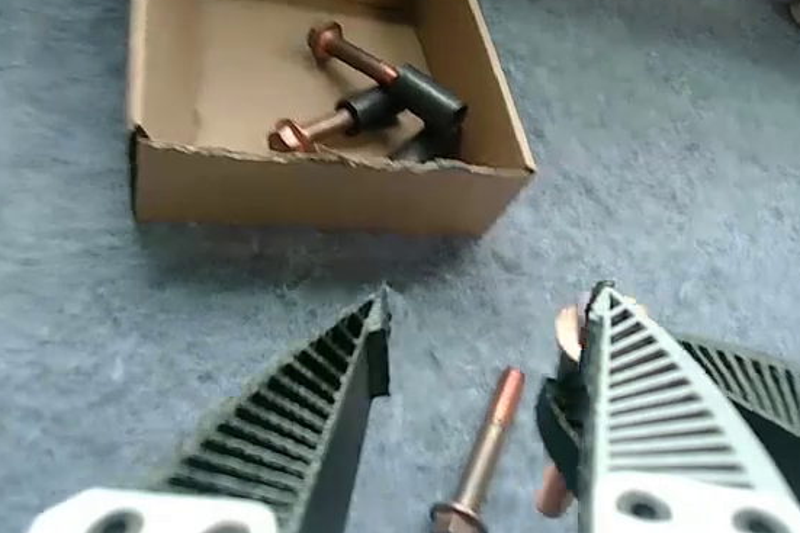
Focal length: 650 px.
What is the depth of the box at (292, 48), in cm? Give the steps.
Actual span ≈ 15.4 cm
Edge pixels: (129, 41), (496, 57)
Span in pixels = √((496 − 129)² + (57 − 41)²) = 367 px
Depth = focal length × actual span / span in pixels = 650 × 15.4 / 367 = 27.3 cm
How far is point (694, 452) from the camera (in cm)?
8.0
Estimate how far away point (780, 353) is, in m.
0.333
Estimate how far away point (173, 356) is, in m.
0.224
